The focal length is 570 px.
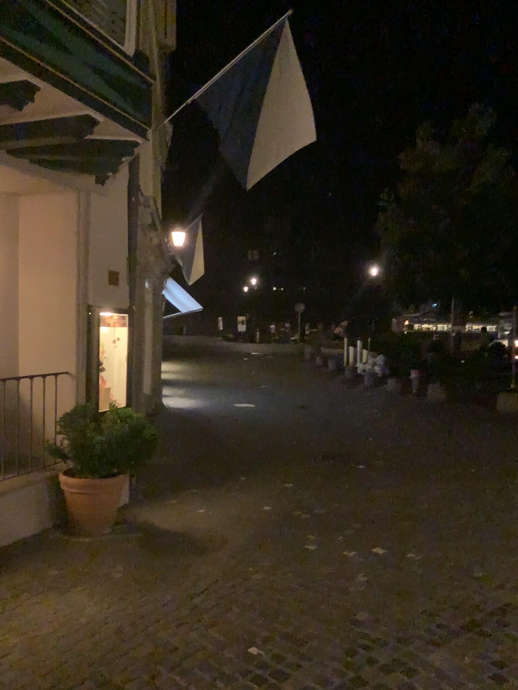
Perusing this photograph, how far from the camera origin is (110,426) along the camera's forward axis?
468 centimetres

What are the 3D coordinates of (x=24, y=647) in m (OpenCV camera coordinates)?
(-1.20, 1.60, 2.95)

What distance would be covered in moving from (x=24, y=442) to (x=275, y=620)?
261 centimetres

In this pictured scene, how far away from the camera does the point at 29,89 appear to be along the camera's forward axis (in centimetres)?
337

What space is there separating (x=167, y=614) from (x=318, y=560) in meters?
1.32

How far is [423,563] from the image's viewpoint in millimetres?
4219

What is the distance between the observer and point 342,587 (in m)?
3.78

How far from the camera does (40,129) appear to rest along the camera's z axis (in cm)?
376

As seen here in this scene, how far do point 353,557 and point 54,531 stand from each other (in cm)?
241

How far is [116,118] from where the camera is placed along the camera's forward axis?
3998mm

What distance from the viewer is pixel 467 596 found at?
3730mm

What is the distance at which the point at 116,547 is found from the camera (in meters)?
4.38

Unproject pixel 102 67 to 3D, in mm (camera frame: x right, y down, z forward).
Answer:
(-1010, -1757, 3729)

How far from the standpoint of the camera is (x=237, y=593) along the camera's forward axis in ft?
12.0

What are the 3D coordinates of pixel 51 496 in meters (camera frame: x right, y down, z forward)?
(-1.74, 1.34, 4.83)
